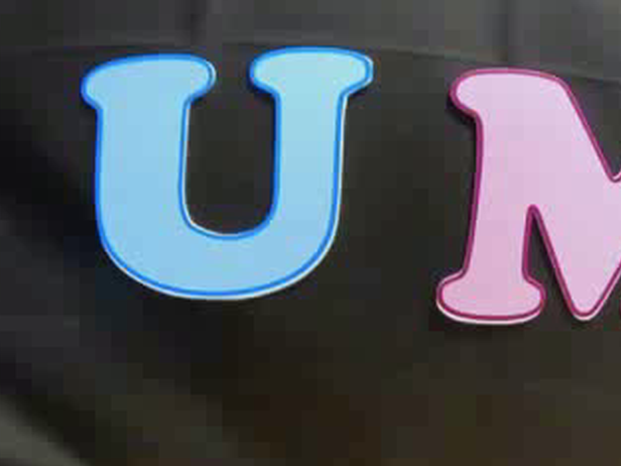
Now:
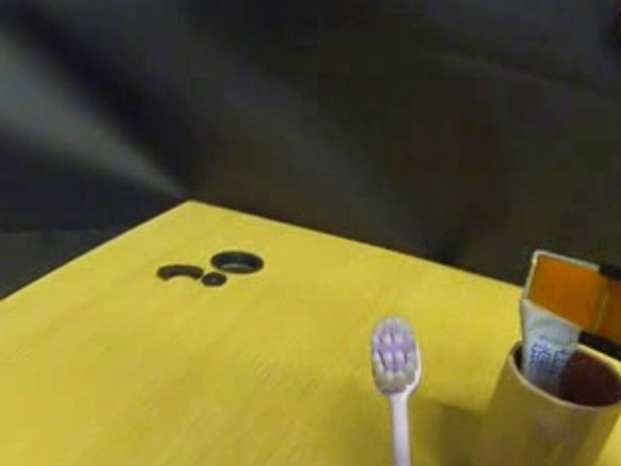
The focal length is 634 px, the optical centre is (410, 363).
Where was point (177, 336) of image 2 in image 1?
out of view
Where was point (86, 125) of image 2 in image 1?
[29, 436]
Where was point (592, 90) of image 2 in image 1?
[430, 364]
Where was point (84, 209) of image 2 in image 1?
out of view
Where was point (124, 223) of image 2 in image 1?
out of view
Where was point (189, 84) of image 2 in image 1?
[108, 398]
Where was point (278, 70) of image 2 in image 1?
[177, 383]
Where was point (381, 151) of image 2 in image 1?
[275, 441]
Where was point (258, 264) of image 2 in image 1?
out of view
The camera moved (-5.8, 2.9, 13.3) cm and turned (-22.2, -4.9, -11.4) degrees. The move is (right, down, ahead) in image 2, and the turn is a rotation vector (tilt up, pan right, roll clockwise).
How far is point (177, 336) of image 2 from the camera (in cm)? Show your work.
Same point in image 1: out of view, so can't triangulate
Estimated depth ≈ 46.3 cm
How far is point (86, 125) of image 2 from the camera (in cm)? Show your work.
Same point in image 1: (29, 436)
Lens distortion: too large to triangulate
Estimated depth ≈ 58.6 cm
